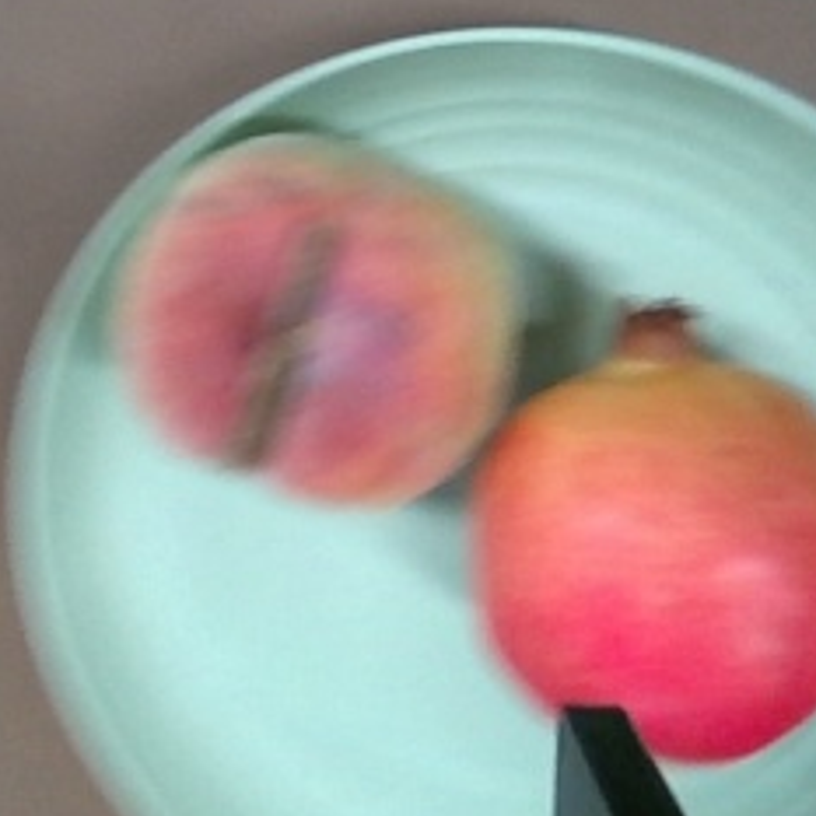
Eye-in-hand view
Q1. How far is the green plate at (285, 698) from me, looking through this camera in millimetres? Reply in plain English.
A1. That's 328 millimeters.

Q2. How far is the red apple-like fruit at (313, 302) from me, looking through this camera in millimetres? Reply in plain English.
A2. That's 243 millimeters.

Q3. Can you estimate how wide the red apple-like fruit at (313, 302) actually is in millimetres? Reply in plain English.
A3. Approximately 75 millimeters.

Q4. Measure how far the red apple-like fruit at (313, 302) and the green plate at (285, 698) are from each other. In millimetres, please. Reply in plain English.
A4. My estimate is 131 millimeters.

